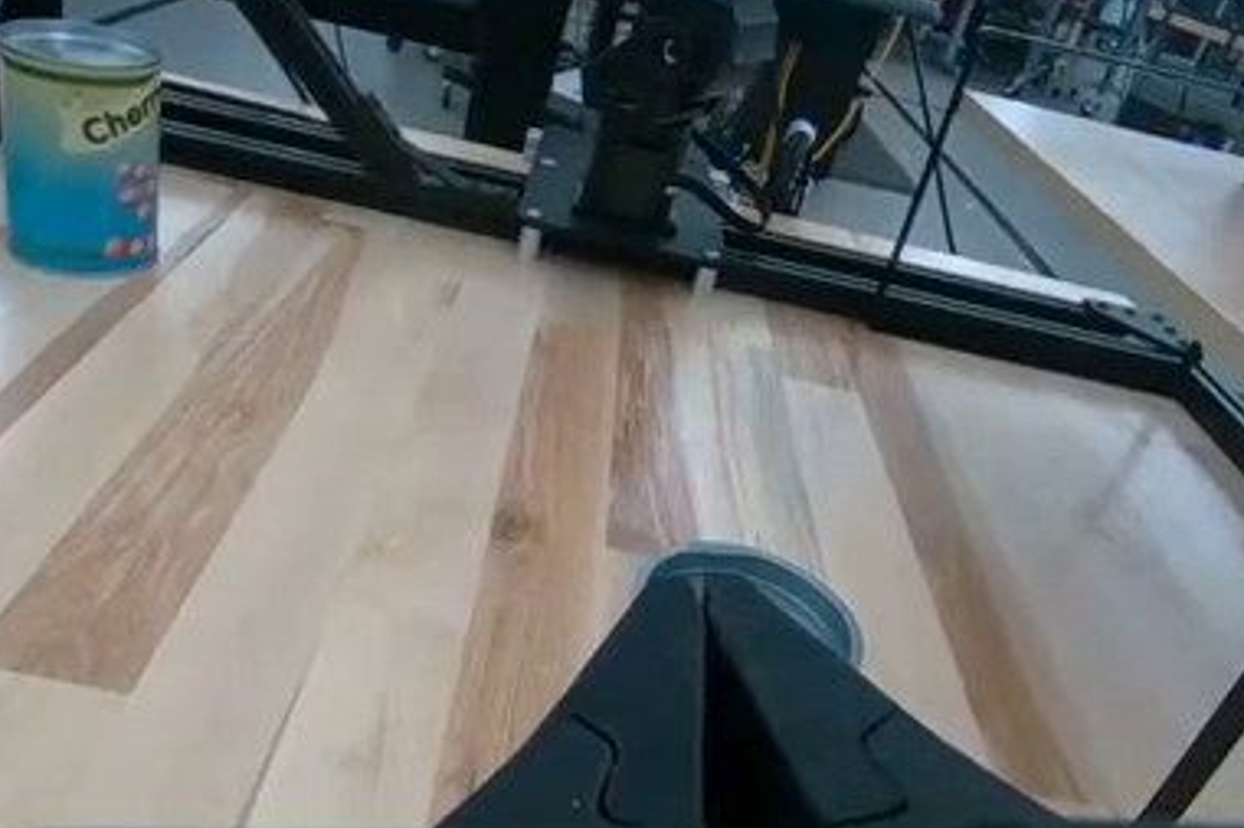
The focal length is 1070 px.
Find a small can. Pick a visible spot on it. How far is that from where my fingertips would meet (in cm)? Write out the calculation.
Where the fingertips would meet: at (692, 626), depth ≈ 10.9 cm
Small can: at (80, 73), depth ≈ 44.4 cm
Ahead = object depth − fingertip depth = 44.4 − 10.9 = 33.5 cm
Right of the fingertips ≈ -22.4 cm
Down from the fingertips ≈ -17.4 cm
Total distance = √(ahead² + right² + down²) = √(33.5² + (-22.4)² + (-17.4)²) = 43.9 cm
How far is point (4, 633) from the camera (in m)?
0.304
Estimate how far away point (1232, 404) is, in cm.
62.3
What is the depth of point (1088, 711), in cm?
38.0
